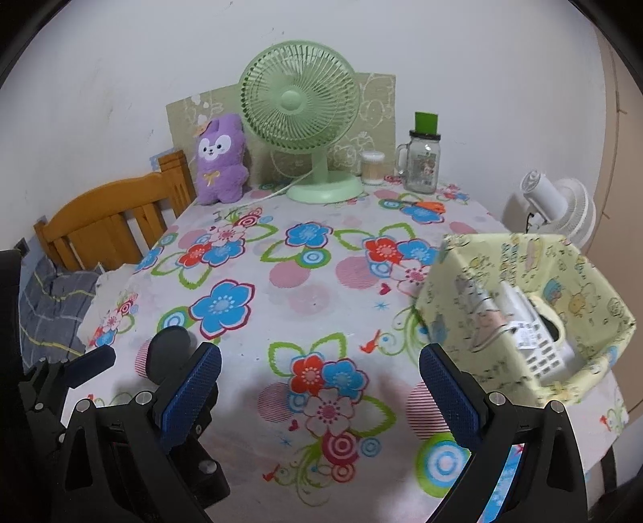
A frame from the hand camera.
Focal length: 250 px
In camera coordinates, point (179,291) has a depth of 0.304 m.
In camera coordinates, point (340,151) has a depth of 0.573 m.
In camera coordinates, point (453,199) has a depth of 0.478 m.
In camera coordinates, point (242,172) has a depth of 0.512 m.
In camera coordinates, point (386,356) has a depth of 0.213 m.
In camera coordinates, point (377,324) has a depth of 0.243 m.
